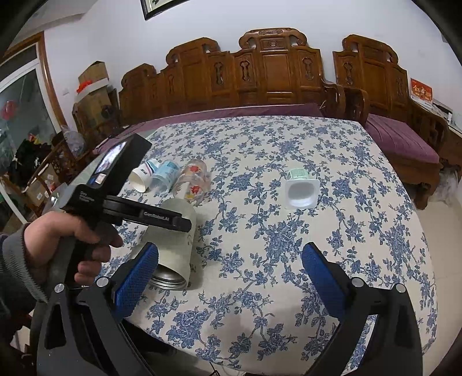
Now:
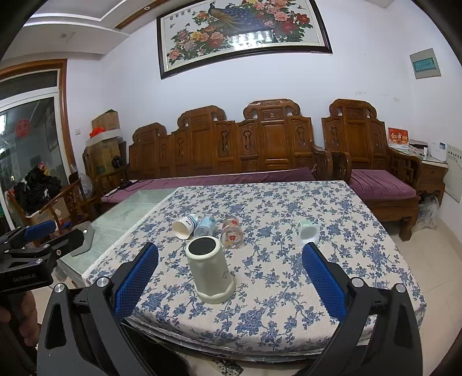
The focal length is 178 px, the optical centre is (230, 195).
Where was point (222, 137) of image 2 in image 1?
[216, 69]
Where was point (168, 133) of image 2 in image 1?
[157, 72]
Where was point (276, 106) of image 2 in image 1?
[278, 35]
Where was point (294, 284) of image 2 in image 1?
[263, 279]
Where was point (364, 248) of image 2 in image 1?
[383, 227]
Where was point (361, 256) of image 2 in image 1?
[377, 243]
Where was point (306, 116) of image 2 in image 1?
[314, 48]
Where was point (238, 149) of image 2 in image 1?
[234, 81]
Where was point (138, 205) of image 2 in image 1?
hidden
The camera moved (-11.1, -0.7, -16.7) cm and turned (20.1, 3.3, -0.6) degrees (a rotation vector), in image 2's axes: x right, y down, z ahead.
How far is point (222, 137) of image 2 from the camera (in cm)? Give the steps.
Same point in image 1: (216, 69)
Lens distortion: too large to triangulate
Depth ≈ 163.1 cm
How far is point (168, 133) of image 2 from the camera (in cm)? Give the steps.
Same point in image 1: (157, 72)
Lens distortion: too large to triangulate
Depth ≈ 182.3 cm
